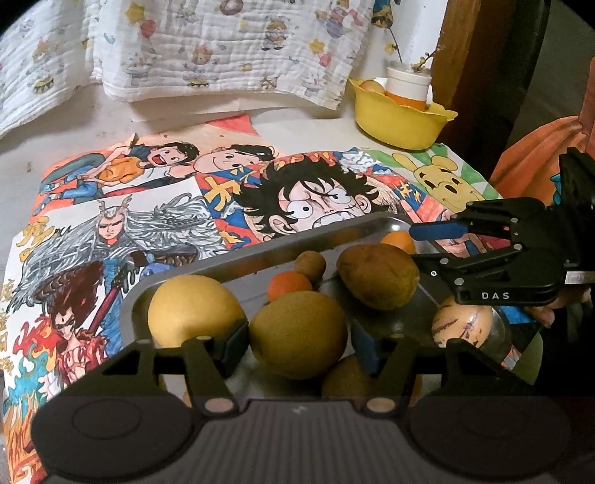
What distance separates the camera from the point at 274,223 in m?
0.28

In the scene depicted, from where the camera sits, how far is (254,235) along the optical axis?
267 millimetres

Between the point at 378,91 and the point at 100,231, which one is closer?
the point at 100,231

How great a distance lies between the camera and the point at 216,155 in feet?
1.21

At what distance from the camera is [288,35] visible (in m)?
0.34

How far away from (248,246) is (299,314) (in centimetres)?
11.9

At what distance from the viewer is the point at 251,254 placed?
232mm

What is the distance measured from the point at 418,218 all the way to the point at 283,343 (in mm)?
255

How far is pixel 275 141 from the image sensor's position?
0.42 metres

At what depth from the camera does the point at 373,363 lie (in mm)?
105

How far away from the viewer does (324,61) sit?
389 mm

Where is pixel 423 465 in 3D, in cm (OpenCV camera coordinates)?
(2.3, 3.9, 3.6)

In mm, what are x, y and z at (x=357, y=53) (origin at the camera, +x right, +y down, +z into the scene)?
(106, -377, 399)

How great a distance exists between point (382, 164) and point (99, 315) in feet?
1.30

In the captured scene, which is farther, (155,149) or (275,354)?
(155,149)

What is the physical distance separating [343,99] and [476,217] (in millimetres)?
415

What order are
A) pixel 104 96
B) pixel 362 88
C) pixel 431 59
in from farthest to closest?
pixel 431 59, pixel 362 88, pixel 104 96
